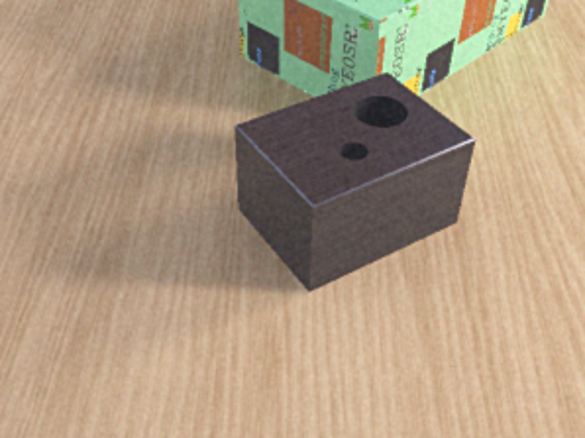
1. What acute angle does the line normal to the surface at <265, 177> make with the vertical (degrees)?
90
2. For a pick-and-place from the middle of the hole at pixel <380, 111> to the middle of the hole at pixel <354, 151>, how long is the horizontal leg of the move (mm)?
24
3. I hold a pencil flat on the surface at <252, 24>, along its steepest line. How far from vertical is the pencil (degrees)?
0
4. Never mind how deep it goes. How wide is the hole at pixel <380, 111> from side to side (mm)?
18
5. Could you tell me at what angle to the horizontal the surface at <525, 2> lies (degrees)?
90
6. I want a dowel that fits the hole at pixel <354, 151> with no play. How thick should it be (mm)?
9
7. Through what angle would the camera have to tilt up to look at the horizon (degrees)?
43
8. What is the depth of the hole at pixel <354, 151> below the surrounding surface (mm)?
5
